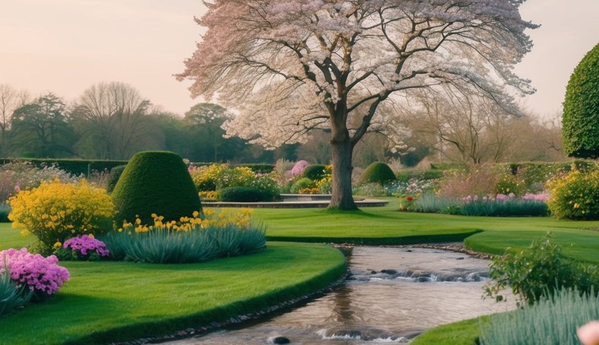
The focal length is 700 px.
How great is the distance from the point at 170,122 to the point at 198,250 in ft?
205

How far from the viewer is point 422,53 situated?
24.7 m

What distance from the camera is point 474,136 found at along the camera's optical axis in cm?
4252

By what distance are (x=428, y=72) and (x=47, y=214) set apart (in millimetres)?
13410

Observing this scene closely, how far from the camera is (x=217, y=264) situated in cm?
1370

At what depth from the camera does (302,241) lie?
60.3ft

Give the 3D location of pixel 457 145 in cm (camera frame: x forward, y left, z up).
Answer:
(4283, -973, 167)

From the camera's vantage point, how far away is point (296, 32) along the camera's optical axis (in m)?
22.2

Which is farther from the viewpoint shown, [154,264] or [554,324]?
[154,264]

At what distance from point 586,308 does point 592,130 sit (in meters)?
16.0

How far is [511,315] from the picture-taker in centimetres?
728

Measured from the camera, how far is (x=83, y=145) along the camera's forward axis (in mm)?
64714

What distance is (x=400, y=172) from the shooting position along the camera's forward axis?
147ft

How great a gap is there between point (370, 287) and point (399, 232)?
22.5 ft

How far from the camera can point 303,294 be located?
37.4ft

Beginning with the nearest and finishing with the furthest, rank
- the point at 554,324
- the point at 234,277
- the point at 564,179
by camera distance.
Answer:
the point at 554,324
the point at 234,277
the point at 564,179

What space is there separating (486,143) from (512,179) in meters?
16.1

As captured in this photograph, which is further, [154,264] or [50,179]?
[50,179]

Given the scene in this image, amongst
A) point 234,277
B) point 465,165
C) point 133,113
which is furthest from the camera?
point 133,113

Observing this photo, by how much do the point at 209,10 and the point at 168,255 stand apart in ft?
40.5

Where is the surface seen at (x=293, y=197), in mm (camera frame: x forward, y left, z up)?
(36043, 304, -1264)

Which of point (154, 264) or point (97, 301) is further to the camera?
point (154, 264)

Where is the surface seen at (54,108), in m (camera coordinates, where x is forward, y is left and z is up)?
(64.43, 22.15, 5.80)
